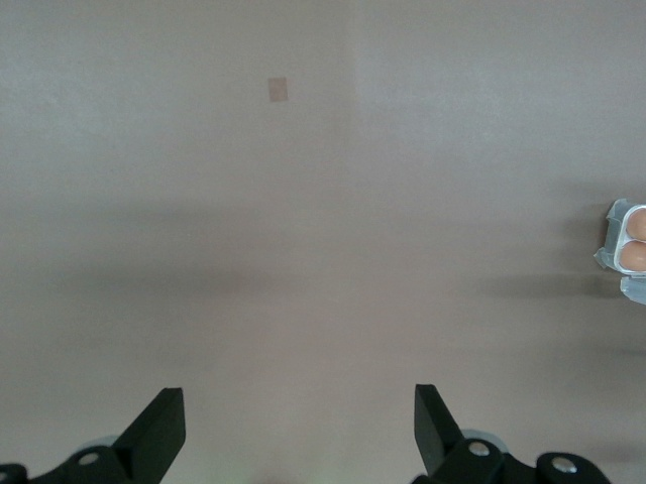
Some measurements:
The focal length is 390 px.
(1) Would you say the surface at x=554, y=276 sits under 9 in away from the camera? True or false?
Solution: false
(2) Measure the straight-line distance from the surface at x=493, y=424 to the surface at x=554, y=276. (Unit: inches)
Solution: 10.4
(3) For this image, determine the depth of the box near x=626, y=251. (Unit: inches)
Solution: 21.3
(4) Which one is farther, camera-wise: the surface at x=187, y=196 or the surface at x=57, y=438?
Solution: surface at x=57, y=438
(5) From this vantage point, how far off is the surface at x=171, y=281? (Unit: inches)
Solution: 22.5
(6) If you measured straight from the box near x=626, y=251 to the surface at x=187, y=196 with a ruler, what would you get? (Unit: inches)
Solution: 24.2
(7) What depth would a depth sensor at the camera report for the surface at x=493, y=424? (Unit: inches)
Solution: 25.2
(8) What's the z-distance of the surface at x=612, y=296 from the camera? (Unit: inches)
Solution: 23.3
